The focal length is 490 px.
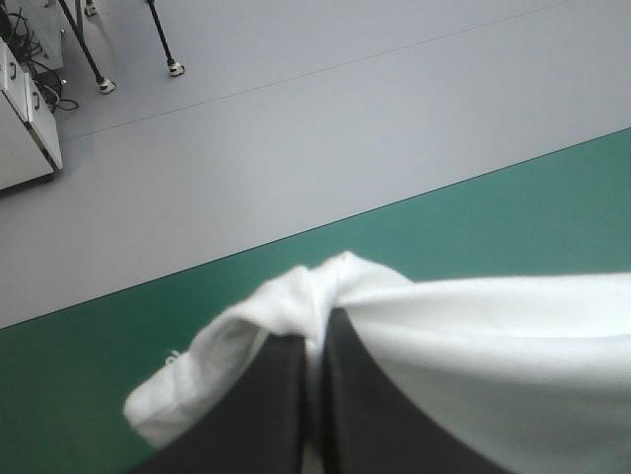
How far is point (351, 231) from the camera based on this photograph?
2.339ft

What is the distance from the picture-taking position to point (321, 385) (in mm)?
101

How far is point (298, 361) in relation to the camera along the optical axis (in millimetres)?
91

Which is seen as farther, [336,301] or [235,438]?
[336,301]

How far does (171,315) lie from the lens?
2.118 feet

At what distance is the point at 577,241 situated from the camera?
659 mm

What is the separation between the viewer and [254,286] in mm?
663

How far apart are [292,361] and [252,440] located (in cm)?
2.4

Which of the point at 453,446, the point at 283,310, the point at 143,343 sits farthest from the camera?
the point at 143,343

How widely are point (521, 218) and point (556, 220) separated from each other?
0.151 feet

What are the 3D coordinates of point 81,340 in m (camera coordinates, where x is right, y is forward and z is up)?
(-0.296, 0.633, -0.164)

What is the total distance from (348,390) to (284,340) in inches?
0.84

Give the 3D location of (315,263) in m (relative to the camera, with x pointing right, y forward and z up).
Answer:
(0.005, 0.680, -0.071)

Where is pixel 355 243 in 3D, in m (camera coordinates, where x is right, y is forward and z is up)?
(0.063, 0.696, -0.044)

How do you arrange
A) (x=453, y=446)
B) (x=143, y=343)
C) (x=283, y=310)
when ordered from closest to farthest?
(x=453, y=446), (x=283, y=310), (x=143, y=343)

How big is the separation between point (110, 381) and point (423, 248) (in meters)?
0.43

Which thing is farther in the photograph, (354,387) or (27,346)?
(27,346)

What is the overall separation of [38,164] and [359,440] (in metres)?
2.27

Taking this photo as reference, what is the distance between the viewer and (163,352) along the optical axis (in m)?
0.61

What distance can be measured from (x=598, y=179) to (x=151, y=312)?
26.36 inches

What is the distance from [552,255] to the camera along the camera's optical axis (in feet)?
2.13

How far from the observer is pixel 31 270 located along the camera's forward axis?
1.63 meters

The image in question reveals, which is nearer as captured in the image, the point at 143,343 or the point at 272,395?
the point at 272,395
